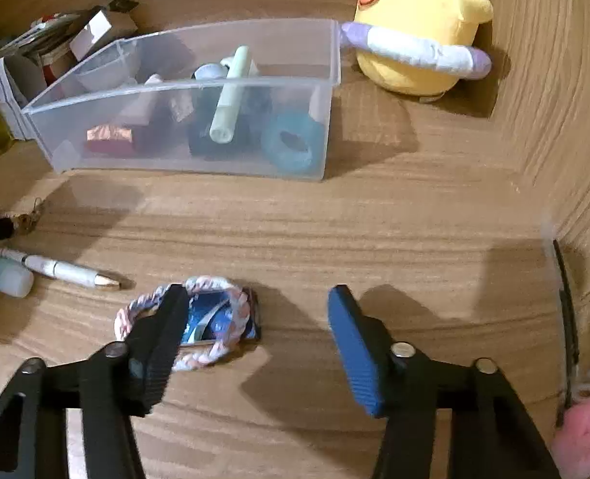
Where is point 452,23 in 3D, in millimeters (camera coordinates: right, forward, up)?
(138, 173, 170)

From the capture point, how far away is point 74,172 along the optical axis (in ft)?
0.72

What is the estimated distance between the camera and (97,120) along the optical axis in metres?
0.17

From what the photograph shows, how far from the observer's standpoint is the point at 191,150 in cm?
18.8

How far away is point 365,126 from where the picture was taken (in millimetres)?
238

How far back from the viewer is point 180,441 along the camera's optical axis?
4.07 inches

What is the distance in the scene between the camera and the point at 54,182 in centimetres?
21.2

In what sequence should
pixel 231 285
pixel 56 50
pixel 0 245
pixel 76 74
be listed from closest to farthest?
pixel 231 285 < pixel 0 245 < pixel 76 74 < pixel 56 50

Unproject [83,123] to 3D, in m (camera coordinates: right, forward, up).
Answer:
(-0.158, 0.171, 0.086)

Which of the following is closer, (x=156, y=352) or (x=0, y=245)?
(x=156, y=352)

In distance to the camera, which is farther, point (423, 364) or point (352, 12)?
point (352, 12)

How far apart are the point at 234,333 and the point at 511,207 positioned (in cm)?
20.7

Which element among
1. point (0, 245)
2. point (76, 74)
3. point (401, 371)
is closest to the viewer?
point (401, 371)

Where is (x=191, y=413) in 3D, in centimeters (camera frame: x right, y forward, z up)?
(-4.3, 11.2, -7.9)

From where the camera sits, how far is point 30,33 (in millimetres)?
194

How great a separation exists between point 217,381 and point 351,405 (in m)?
0.06

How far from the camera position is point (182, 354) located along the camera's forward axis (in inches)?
4.94

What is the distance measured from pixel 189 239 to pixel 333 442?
0.14 m

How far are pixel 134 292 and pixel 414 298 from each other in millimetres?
151

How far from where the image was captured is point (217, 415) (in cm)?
11.2

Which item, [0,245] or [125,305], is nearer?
[125,305]

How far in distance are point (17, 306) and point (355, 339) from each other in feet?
0.70

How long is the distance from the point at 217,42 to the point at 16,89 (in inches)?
10.53
